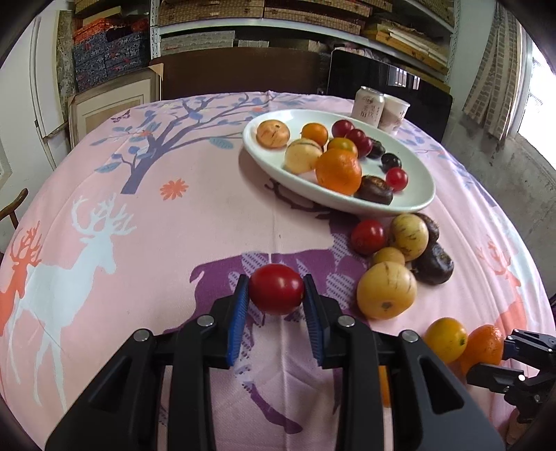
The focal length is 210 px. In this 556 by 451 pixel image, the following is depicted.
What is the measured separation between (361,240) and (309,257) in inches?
1.75

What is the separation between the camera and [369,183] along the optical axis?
0.643ft

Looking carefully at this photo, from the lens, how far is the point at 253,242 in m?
0.173

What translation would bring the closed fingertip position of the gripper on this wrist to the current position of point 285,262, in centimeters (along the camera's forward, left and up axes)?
(3.3, -0.8, 0.9)

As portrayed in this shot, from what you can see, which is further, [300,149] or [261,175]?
[261,175]

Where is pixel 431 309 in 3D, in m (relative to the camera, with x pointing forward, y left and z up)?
(0.139, -0.136, -0.071)

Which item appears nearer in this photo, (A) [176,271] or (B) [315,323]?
(B) [315,323]

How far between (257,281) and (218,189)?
5.15 inches

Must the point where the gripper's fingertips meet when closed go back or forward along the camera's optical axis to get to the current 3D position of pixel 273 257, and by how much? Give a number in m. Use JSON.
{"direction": "forward", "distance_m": 0.035}

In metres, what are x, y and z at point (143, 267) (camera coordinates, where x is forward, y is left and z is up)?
(0.146, 0.105, -0.031)

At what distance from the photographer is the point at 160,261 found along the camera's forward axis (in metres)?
0.152

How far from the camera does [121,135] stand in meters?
0.306

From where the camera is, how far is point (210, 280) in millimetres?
147

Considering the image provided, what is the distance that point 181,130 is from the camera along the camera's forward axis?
0.304 meters

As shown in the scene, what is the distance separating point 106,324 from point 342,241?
20.5 cm

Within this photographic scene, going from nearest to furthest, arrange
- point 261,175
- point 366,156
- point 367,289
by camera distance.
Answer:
point 367,289 → point 261,175 → point 366,156

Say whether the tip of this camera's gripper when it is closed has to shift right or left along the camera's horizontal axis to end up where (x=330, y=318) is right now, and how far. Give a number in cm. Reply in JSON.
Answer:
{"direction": "right", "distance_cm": 2.4}

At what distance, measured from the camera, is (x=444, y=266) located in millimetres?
146

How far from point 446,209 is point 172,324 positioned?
348 mm

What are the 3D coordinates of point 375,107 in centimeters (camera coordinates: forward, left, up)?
(35.5, -21.0, 25.2)

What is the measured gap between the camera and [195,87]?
86.4 centimetres

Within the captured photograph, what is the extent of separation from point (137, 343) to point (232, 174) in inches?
7.88

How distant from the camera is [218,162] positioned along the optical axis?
24.7 centimetres

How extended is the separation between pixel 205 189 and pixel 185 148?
10.6 cm

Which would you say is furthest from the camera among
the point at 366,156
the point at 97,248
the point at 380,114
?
the point at 380,114

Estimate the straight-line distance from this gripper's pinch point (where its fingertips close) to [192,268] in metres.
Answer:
0.066

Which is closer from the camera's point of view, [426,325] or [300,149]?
[426,325]
